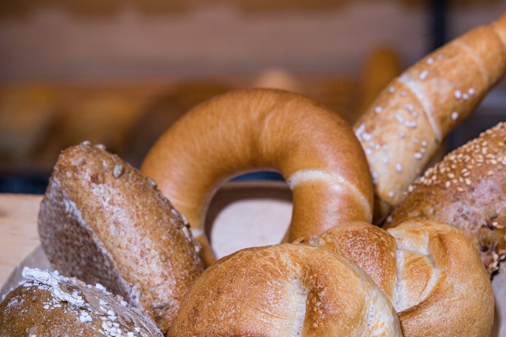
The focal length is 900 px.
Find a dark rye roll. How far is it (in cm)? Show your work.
Position in the image: (118, 232)
Edges: (55, 165), (181, 297)
Apparent size = √((181 − 55)² + (297 − 165)²) = 182 px
Actual size ≈ 10.0 cm
Distance from the camera = focal length × actual size ÷ apparent size = 900 × 10.0 ÷ 182 = 49.5 cm
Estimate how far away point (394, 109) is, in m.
0.586
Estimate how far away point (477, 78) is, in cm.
58.5
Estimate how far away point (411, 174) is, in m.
0.581
